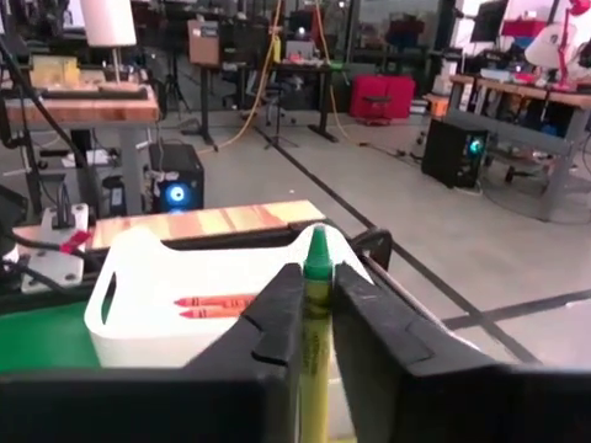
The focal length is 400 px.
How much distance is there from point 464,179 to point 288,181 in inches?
54.16

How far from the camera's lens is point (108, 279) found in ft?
0.916

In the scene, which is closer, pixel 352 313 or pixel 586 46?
pixel 352 313

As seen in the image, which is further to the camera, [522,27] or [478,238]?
[522,27]

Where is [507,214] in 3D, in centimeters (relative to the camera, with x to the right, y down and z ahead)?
(148.1, -4.8, 280.2)

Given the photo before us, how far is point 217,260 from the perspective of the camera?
1.150 ft

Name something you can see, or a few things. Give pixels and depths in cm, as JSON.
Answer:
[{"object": "white bin", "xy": [159, 307], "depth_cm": 32.1}, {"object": "green-tipped crayon", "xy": [318, 295], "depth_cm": 10.1}]

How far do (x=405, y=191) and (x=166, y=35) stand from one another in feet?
8.262

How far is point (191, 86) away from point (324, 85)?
137.4 centimetres

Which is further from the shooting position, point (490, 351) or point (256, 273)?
point (490, 351)

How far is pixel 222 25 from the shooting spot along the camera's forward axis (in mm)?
3361

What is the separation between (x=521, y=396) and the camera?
36mm

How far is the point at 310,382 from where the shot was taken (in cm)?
10.5

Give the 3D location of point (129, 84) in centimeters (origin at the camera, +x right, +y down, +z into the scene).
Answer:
(-61.3, -50.8, 144.6)

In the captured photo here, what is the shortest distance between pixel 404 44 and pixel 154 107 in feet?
14.233

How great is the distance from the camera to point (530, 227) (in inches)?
104.24

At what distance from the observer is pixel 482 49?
3449 mm

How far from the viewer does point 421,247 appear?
227.9cm
